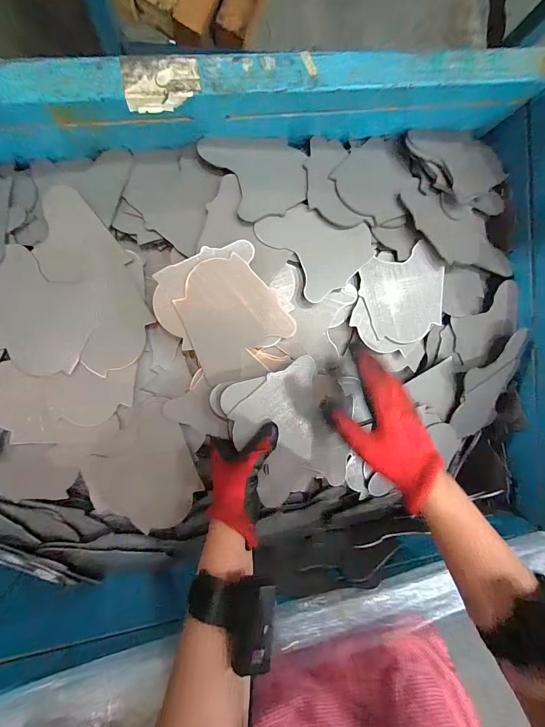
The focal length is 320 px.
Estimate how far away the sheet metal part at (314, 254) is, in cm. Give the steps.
Edge pixels: (263, 218), (325, 297)
Actual span ≈ 13.4 cm
Apparent span = sqrt((325 - 263)^2 + (297 - 218)^2) = 100 px
Distance from the camera = focal length * actual span / apparent span = 320 * 13.4 / 100 = 42.9 cm
